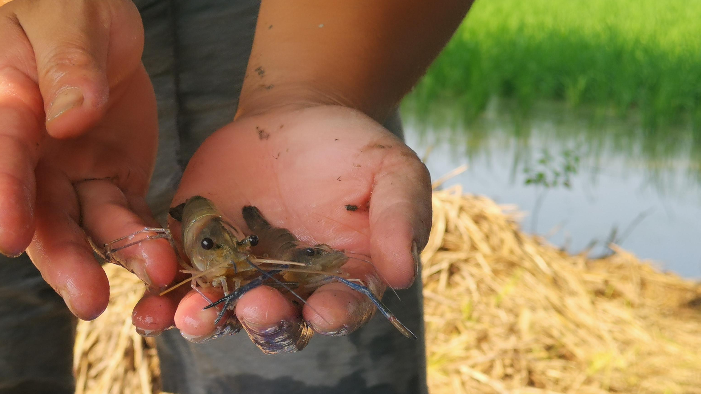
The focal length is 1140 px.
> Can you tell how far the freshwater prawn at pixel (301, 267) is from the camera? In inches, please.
approximately 20.3 inches
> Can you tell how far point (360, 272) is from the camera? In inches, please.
approximately 19.6 inches
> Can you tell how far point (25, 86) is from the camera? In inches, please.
approximately 18.3 inches
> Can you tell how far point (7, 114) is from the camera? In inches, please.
approximately 17.9 inches
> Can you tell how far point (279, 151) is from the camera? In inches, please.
approximately 20.7 inches
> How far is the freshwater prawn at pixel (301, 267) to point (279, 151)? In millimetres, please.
approximately 55 millimetres
